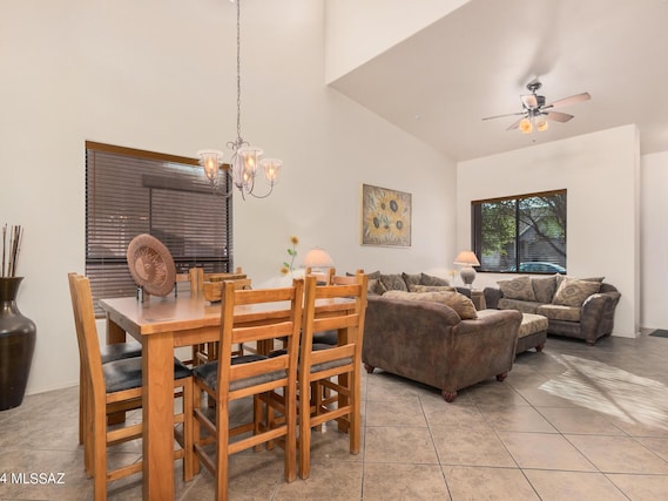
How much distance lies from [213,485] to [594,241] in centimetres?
592

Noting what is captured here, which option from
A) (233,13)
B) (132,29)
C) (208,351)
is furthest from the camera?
(233,13)

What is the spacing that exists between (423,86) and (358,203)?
183cm

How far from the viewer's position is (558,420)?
2.52 m

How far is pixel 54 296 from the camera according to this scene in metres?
3.20

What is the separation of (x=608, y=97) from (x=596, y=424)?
4.02 m

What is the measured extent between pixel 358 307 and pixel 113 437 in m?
1.32

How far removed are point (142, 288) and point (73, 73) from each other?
7.44 feet

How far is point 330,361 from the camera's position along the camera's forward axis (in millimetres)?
2073

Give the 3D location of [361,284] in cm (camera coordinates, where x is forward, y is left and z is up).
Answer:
(208, -16, -19)

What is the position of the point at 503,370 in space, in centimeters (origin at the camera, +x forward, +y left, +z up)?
(327, -152, -108)

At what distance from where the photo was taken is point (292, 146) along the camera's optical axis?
4.81m

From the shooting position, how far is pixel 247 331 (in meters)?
1.66

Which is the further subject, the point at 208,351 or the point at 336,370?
the point at 208,351

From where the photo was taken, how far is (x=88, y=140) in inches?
131

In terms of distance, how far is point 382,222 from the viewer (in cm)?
589

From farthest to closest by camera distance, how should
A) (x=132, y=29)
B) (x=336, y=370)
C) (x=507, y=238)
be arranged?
(x=507, y=238) > (x=132, y=29) > (x=336, y=370)

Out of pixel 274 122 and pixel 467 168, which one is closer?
pixel 274 122

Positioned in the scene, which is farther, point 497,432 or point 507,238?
point 507,238

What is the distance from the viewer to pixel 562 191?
5863 mm

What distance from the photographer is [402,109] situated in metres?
5.58

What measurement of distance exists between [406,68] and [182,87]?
264 centimetres

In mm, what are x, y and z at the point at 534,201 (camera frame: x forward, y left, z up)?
(6316, -3494, 856)
